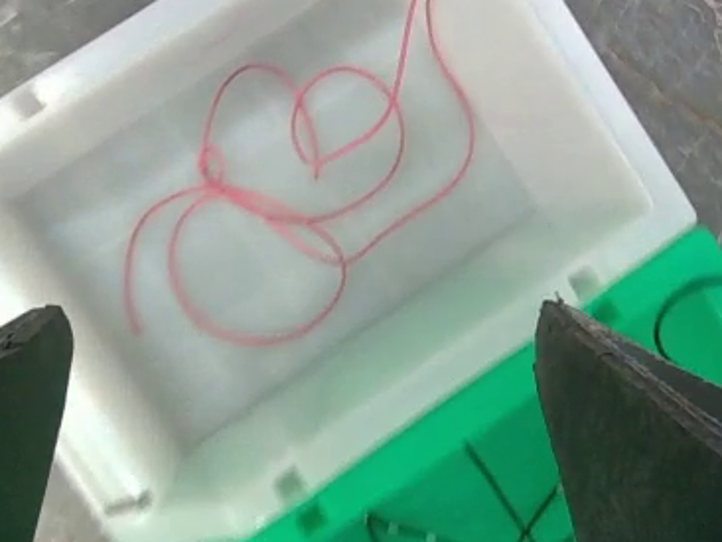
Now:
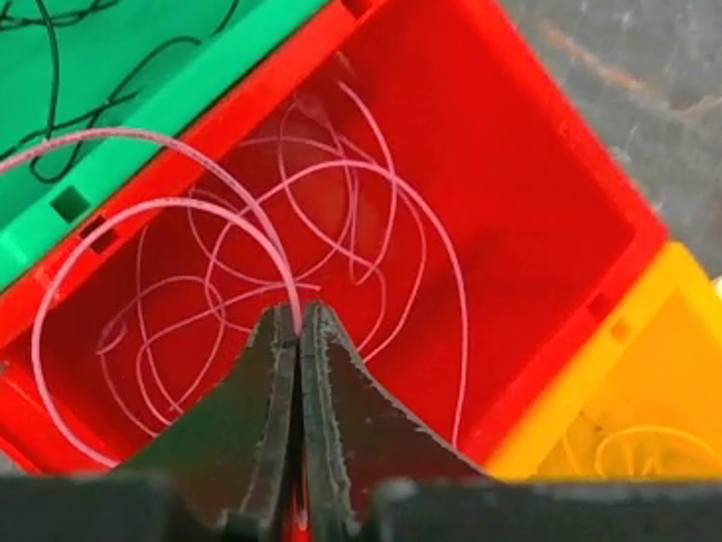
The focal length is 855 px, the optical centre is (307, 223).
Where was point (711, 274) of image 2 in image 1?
out of view
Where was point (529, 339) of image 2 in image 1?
out of view
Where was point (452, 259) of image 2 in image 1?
out of view
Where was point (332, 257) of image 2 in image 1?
out of view
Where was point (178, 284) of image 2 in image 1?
out of view
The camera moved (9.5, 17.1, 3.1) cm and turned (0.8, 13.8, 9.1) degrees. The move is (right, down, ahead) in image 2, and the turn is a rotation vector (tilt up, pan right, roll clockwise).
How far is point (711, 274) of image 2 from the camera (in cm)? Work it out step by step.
Same point in image 1: out of view, so can't triangulate
Estimated depth ≈ 36.3 cm
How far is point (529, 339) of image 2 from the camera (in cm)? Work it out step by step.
Same point in image 1: out of view, so can't triangulate
Estimated depth ≈ 24.3 cm
